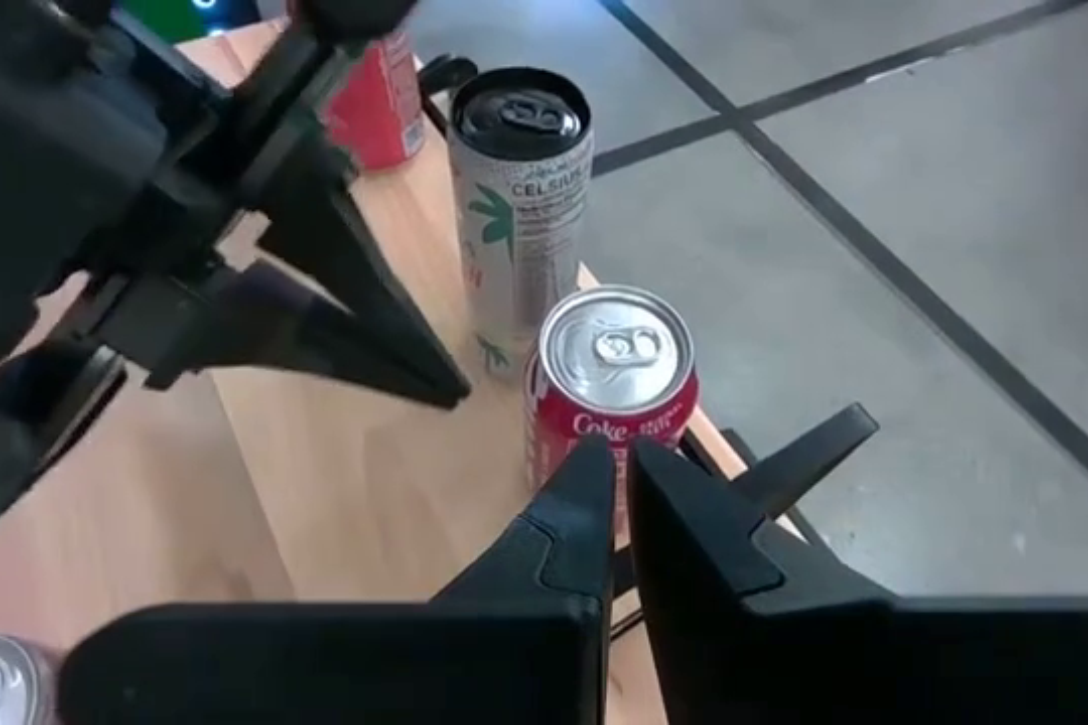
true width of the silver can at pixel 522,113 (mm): 49
